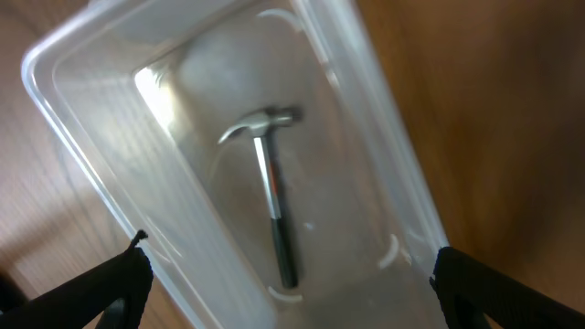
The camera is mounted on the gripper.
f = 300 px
How far does the camera sit from the spot at (430, 20)?
A) 0.246 m
B) 0.426 m
Answer: A
Can you tell how far the spot at (424, 119) is from the camera?
A) 0.535 m
B) 0.270 m
Answer: B
From the viewpoint of this shot, is the spot at (360, 91) under 0.63 m away?
A) Yes
B) No
Answer: A
Give me the range from the camera to the spot at (150, 205).
A) 0.297 m
B) 0.138 m
Answer: A
